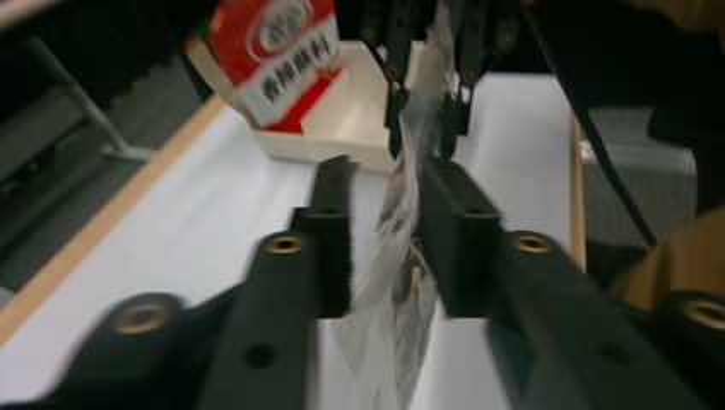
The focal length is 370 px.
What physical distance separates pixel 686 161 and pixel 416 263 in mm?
1503

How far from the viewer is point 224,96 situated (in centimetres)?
42.4

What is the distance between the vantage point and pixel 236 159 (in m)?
0.507

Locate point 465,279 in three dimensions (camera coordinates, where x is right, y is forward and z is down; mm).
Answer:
(25, 86, 17)

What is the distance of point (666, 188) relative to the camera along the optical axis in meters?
1.136

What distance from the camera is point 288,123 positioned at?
449 mm

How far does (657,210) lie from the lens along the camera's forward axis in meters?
1.086

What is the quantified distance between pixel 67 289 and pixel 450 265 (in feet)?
1.548

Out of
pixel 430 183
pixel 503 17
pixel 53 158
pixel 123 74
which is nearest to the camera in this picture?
pixel 430 183

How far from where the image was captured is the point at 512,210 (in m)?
0.371

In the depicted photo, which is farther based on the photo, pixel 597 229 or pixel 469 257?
pixel 597 229

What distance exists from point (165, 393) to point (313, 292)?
0.028 meters

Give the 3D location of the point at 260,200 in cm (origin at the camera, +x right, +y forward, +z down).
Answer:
(-11.9, 44.1, -0.4)

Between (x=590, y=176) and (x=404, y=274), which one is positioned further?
(x=590, y=176)

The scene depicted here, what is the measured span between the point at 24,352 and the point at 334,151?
1.201ft

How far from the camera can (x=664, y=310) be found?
0.211ft

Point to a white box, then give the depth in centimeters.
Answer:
(342, 128), 50.2 centimeters

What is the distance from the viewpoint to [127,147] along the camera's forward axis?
1.738 meters
